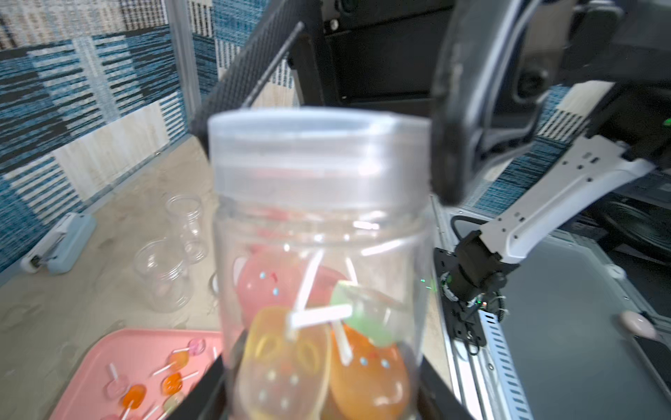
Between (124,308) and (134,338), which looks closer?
(134,338)

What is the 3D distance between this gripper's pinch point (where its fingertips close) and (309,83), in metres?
0.099

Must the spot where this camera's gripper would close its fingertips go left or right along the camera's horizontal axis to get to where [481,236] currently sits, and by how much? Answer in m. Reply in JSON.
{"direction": "right", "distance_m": 0.269}

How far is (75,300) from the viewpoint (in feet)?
1.147

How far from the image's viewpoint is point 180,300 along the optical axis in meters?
0.375

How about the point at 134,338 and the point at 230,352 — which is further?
the point at 134,338

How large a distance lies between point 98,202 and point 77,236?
0.111 meters

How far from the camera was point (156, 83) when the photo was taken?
56.6 cm

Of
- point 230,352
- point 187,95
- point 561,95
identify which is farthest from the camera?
point 187,95

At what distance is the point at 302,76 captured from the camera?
10.0cm

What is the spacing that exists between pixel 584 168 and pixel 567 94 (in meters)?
0.309

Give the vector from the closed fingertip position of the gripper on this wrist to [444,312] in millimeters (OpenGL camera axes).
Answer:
(225, -140, -344)

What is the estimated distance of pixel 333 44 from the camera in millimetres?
103

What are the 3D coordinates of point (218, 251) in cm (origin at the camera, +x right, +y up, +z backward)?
(-3.1, -1.3, -6.9)

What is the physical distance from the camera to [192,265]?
1.376 feet

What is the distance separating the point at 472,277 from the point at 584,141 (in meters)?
0.236

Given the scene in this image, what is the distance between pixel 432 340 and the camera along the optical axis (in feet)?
0.286

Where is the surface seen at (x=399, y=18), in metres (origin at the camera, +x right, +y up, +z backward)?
(0.029, 0.067, -0.090)

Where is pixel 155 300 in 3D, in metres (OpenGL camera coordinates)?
(-0.266, -0.143, -0.370)

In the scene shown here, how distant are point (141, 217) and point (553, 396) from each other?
2.592 feet

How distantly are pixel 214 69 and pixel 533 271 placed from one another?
935mm

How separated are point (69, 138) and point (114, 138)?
0.276ft

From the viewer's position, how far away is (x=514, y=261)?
1.214ft

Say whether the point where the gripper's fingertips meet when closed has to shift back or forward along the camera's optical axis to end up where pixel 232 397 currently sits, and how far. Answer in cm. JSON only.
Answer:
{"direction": "back", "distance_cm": 3.2}

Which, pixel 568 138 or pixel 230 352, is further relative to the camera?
pixel 568 138

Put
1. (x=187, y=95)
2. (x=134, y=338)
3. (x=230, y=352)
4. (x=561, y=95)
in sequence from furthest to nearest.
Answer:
(x=187, y=95), (x=561, y=95), (x=134, y=338), (x=230, y=352)

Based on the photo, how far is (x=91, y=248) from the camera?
16.06 inches
